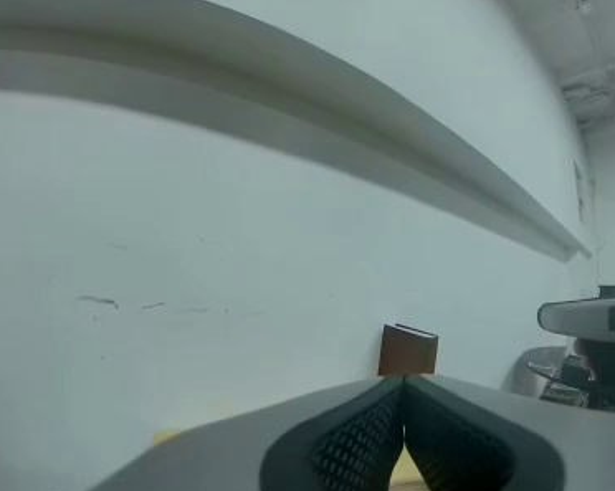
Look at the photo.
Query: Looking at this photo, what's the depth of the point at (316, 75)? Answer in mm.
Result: 487
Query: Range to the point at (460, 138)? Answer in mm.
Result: 560
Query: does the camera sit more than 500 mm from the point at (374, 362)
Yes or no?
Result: yes
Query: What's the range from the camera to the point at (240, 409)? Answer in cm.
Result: 48.0
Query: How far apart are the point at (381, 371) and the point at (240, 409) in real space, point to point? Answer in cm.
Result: 35.0
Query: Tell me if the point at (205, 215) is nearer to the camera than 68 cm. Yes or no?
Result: yes
